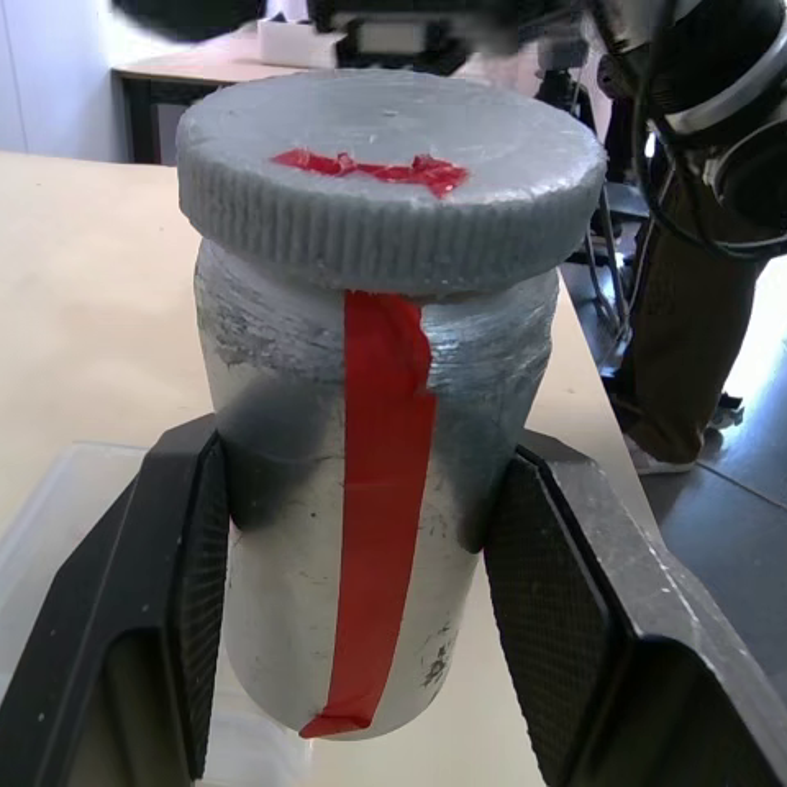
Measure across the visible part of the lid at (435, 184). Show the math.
True span ≈ 4.3 cm
Edges: (179, 175), (597, 190)
Span in pixels = sqrt((597 - 179)^2 + (190 - 175)^2) = 418 px
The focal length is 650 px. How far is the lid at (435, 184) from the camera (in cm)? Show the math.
Distance = focal length * true span / span in pixels = 650 * 4.3 / 418 = 6.7 cm
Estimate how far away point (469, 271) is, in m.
0.061
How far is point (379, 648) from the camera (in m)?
0.092
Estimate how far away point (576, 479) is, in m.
0.075
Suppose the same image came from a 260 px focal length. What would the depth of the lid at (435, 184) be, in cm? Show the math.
Distance = focal length * true span / span in pixels = 260 * 4.3 / 418 = 2.7 cm
